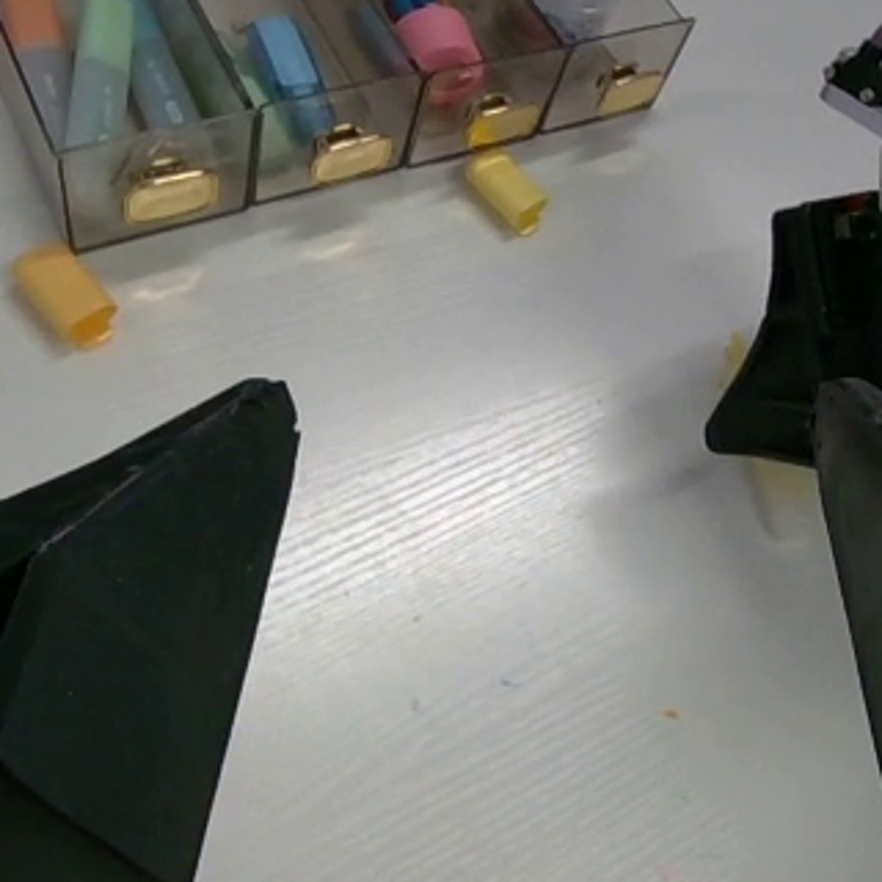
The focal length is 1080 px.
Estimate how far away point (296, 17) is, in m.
0.558
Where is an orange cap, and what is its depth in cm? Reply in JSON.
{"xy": [28, 6], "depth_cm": 48.5}
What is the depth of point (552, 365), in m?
0.486
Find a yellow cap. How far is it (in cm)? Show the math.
Position in the image: (62, 288)
Edge pixels: (24, 253), (108, 337)
Span in the image = √((108 − 24)² + (337 − 253)²) = 119 px
True span ≈ 4.5 cm
Depth = focal length × true span ÷ span in the image = 1080 × 4.5 ÷ 119 = 40.8 cm
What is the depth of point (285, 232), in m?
0.483
